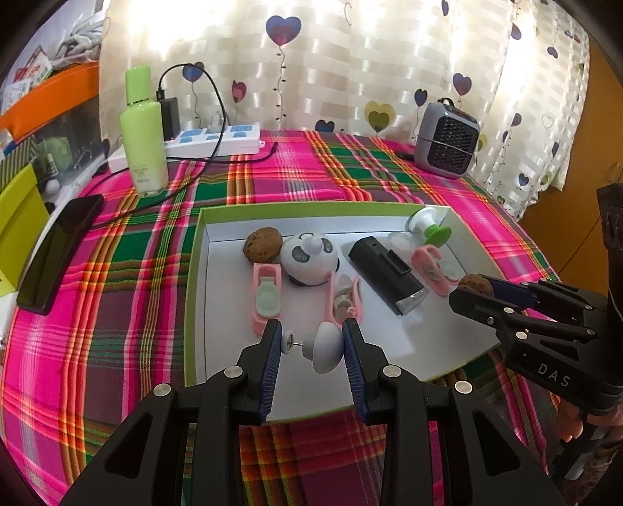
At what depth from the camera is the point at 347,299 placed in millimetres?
151

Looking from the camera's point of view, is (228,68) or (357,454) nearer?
(357,454)

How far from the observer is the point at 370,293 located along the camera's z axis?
6.89 inches

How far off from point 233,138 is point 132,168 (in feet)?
0.494

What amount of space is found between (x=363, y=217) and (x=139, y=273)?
0.642 ft

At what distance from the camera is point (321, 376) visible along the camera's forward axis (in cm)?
13.1

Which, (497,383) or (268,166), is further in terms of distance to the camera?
(268,166)

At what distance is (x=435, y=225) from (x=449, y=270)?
5.1 centimetres

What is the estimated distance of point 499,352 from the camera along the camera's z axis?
14.9cm

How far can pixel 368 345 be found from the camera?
0.304 ft

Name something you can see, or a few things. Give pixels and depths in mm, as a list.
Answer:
- white suction knob (325,347): 104 mm

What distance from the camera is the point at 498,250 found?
24.7 centimetres

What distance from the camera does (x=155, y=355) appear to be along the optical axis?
120 mm

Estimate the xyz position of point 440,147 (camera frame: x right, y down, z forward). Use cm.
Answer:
(21.7, -19.7, 32.5)

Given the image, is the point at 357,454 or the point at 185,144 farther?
the point at 185,144

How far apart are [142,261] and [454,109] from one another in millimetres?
474

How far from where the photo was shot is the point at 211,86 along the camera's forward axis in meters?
0.344

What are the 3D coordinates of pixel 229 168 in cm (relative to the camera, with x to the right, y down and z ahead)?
(-10.4, -12.3, 27.7)
